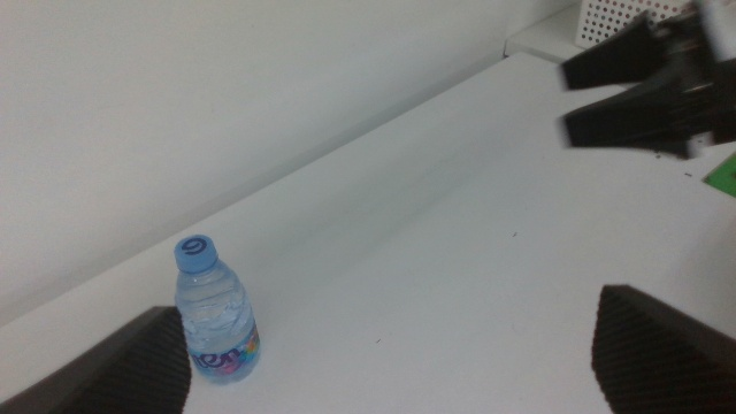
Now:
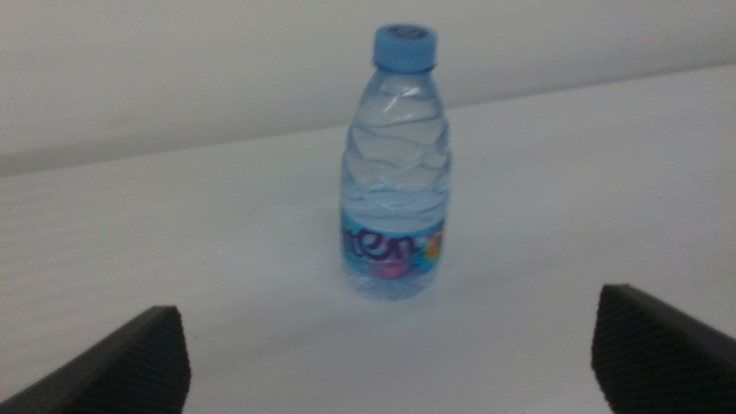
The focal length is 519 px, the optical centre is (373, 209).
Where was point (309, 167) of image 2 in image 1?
[154, 281]
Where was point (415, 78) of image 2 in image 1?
[209, 271]
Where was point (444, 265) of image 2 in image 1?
[268, 337]
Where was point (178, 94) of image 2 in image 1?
[26, 252]
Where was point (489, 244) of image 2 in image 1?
[296, 310]
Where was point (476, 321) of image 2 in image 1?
[294, 374]
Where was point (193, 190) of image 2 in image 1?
[67, 332]
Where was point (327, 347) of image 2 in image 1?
out of view
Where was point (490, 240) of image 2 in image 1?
[297, 307]
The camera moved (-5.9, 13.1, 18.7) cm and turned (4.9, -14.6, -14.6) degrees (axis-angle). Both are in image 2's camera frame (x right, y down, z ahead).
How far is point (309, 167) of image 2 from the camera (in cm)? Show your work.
Match in image 1: (154, 281)
Lens distortion: small
With the camera's turn undone = (154, 281) rotated by (-4.9, 14.6, 14.6) degrees = (279, 281)
Shift in y = 281 - 167 = 114 px
Pixels from centre = 281 - 209 = 72 px
Depth = (focal length * move down - pixels from centre * move ahead) / shift = (519 * 13.1 - 72 * 18.7) / 114 = (6798.9 - 1346.4) / 114 = 5452.5 / 114 = 47.8 cm
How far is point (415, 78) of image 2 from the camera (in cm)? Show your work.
Match in image 1: (209, 271)
Lens distortion: small
With the camera's turn undone = (209, 271) rotated by (-4.9, 14.6, 14.6) degrees = (329, 287)
Shift in y = 287 - 78 = 209 px
Pixels from centre = 287 - 209 = 78 px
Depth = (focal length * move down - pixels from centre * move ahead) / shift = (519 * 13.1 - 78 * 18.7) / 209 = (6798.9 - 1458.6) / 209 = 5340.3 / 209 = 25.6 cm
